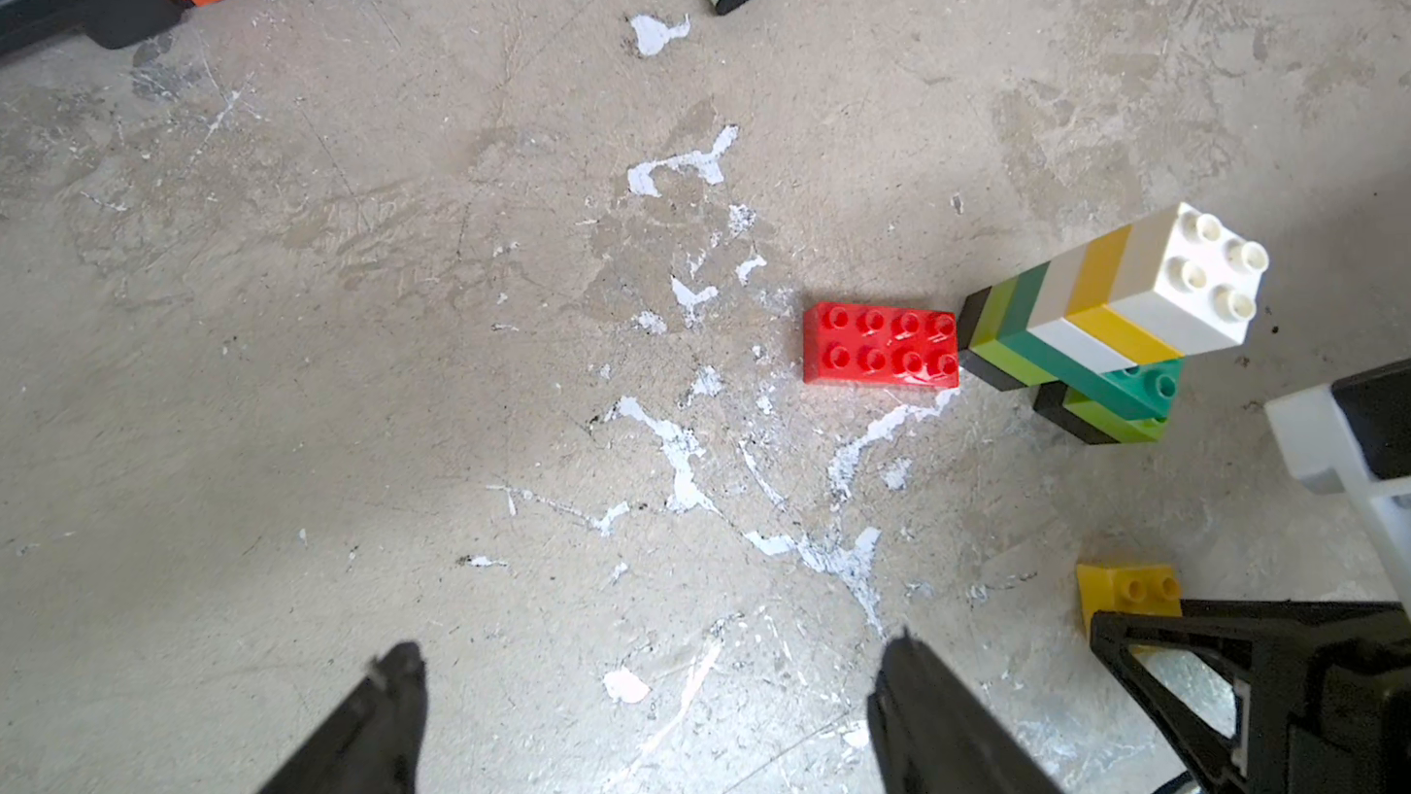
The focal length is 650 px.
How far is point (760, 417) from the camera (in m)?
0.288
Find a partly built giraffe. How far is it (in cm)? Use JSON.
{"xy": [1092, 316], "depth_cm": 22.2}
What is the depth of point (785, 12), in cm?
33.5
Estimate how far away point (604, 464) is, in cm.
27.4
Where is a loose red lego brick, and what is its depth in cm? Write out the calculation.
Position in the image: (879, 341)
Edges: (804, 342), (957, 349)
Size in the image = √((957 - 804)² + (349 - 342)²) = 153 px
Physical size ≈ 6.8 cm
Distance = focal length · physical size / size in the image = 650 · 6.8 / 153 = 28.9 cm
